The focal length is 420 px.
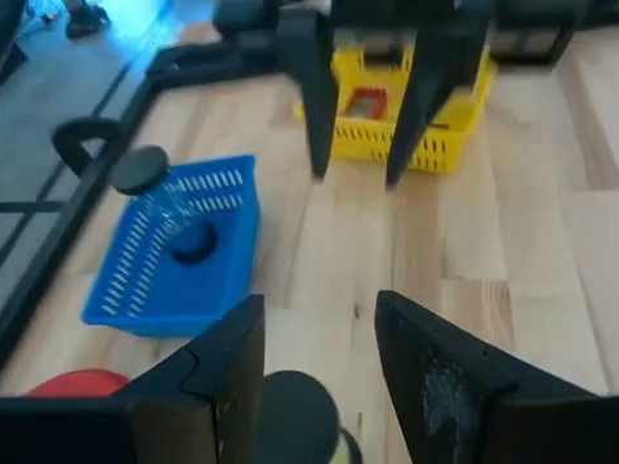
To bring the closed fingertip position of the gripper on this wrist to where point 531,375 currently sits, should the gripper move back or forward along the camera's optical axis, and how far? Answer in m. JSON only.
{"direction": "back", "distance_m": 0.045}

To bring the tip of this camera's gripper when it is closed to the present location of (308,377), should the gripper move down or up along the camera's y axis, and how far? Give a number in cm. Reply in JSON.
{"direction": "down", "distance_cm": 4.4}

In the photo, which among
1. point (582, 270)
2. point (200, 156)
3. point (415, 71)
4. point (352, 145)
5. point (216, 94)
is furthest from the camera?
point (216, 94)

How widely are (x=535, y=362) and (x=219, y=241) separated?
0.256 meters

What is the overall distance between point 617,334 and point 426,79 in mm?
195

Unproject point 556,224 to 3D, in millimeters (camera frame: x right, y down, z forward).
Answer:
(180, -5, 313)

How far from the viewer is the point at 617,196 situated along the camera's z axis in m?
0.316

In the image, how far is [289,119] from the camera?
466mm

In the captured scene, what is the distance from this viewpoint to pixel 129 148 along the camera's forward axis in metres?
0.500

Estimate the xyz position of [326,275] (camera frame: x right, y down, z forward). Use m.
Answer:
(0.013, 0.034, 0.331)

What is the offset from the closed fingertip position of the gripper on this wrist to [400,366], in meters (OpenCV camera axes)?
(0.015, 0.008, -0.021)

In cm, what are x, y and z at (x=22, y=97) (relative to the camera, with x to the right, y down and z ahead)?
(-196.0, -92.1, 272.9)

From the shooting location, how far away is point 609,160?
0.337 meters

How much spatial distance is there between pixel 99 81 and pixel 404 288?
2856mm

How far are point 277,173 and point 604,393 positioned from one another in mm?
302

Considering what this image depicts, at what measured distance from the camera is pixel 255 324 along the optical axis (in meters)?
0.085

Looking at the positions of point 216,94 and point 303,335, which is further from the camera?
point 216,94

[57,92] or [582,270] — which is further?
[57,92]

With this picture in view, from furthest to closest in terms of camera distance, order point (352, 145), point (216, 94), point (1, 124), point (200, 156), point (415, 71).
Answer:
point (1, 124)
point (216, 94)
point (200, 156)
point (352, 145)
point (415, 71)

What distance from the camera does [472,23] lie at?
0.633ft

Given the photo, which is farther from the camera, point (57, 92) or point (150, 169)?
point (57, 92)

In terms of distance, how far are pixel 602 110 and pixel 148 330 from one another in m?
0.415

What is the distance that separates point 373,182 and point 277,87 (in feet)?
0.684

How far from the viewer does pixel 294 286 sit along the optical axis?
0.331 metres

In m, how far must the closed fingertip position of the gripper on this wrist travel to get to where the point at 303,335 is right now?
0.201

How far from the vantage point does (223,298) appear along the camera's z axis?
0.276 m

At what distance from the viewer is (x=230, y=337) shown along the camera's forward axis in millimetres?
76
